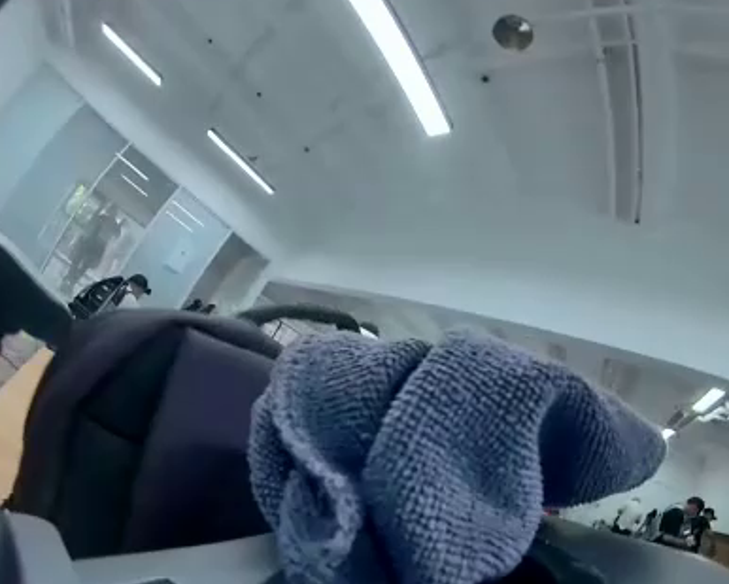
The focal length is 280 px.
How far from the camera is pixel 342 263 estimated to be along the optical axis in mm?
4219

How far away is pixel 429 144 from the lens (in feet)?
9.93

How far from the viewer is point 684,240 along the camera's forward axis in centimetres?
141.7

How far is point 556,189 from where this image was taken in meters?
2.38

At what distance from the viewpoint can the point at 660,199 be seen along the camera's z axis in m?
1.53

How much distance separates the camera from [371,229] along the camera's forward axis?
422.2 centimetres

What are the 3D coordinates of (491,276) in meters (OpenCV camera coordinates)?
(1.141, -0.173, 2.454)

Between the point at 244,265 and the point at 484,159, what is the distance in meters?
4.97

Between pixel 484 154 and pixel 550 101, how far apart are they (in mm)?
865

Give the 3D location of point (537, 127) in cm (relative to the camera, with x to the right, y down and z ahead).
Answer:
(136.7, -150.2, 209.3)

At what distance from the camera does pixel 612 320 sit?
1521 mm

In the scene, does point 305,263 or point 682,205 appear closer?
point 682,205

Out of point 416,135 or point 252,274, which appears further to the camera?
point 252,274

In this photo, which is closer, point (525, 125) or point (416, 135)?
point (525, 125)

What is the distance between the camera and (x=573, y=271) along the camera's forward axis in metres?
1.96

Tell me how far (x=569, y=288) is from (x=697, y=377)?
116.3 centimetres

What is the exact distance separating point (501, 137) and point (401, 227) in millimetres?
1670

